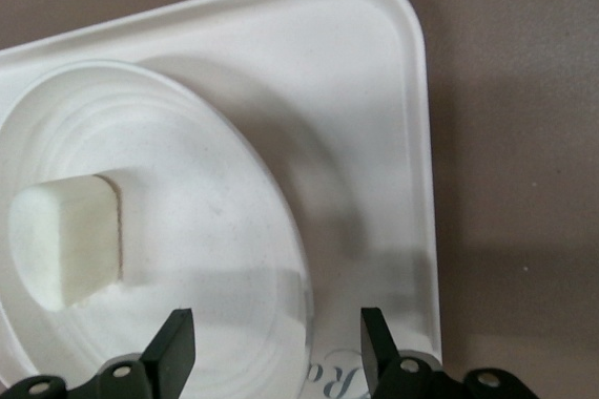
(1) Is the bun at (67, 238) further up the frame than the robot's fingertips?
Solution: Yes.
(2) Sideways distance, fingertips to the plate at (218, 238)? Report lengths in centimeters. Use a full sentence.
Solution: Compared with the fingertips, the plate at (218, 238) sits off to the side by 3.1 centimeters to the left.
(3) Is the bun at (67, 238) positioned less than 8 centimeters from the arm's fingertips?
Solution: no
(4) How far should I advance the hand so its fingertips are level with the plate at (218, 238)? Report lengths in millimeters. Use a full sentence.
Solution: The remaining forward travel before the fingers are even with the plate at (218, 238) is 40 millimeters.
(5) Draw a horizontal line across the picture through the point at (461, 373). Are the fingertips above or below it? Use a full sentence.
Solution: In the picture, the fingertips are above the point at (461, 373).
